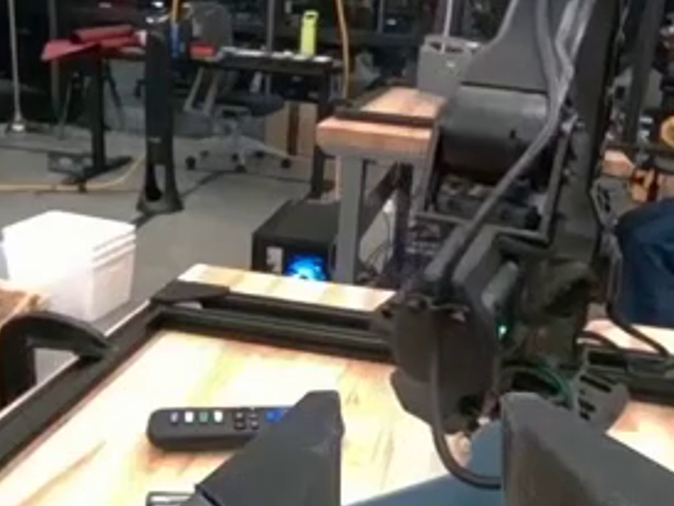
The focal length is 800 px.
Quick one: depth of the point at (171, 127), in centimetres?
Approximately 375 cm
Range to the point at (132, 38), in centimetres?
Approximately 394 cm
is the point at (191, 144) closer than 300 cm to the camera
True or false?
False
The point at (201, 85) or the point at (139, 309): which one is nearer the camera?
The point at (139, 309)
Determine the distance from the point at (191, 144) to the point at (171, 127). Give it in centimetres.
Approximately 64 cm
